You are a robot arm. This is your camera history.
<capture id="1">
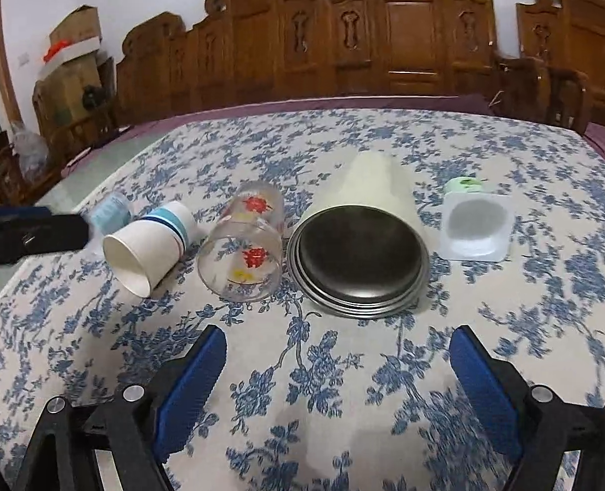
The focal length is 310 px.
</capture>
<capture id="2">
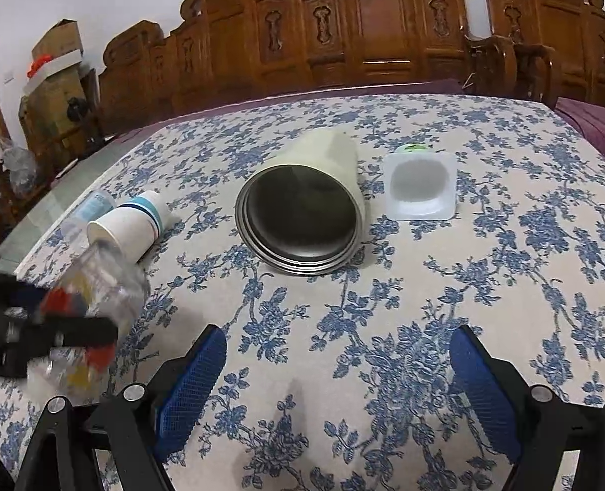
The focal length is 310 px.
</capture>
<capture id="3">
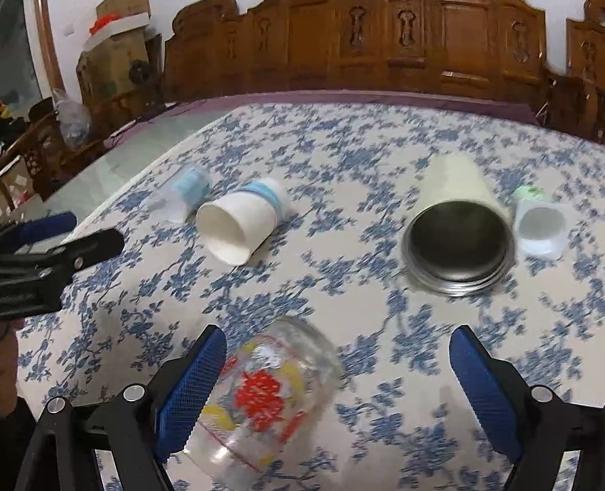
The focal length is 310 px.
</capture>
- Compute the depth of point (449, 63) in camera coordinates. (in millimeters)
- 981mm
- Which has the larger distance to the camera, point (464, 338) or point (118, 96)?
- point (118, 96)
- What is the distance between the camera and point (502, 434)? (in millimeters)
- 60mm
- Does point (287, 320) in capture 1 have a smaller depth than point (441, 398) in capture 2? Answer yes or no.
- no
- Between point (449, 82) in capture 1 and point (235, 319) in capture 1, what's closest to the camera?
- point (235, 319) in capture 1
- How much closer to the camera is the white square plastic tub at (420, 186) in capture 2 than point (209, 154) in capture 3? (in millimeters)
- 297mm
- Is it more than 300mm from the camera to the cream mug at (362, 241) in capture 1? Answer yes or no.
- no
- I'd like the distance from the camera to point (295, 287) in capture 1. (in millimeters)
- 247mm
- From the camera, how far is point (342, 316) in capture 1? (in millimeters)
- 217mm
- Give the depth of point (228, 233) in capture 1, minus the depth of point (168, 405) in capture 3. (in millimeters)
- 156mm
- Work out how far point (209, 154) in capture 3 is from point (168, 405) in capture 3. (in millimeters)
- 536mm
